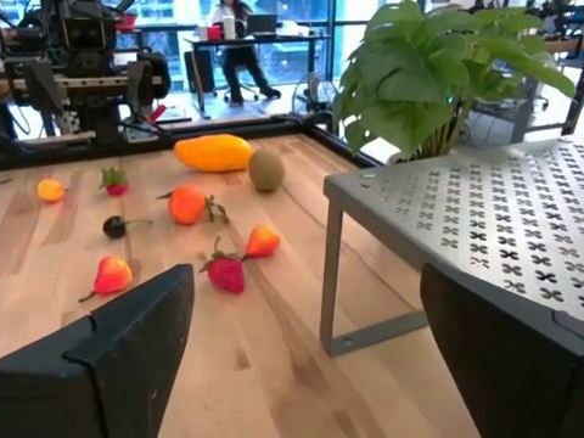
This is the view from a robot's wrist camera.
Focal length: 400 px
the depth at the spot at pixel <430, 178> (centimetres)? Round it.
23
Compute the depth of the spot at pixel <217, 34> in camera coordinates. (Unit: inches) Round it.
150
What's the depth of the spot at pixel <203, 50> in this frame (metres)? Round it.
4.03
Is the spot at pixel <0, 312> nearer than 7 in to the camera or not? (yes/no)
no
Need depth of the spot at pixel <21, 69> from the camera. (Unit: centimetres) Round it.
45
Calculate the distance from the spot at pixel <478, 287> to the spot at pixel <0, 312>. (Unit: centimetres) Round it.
38
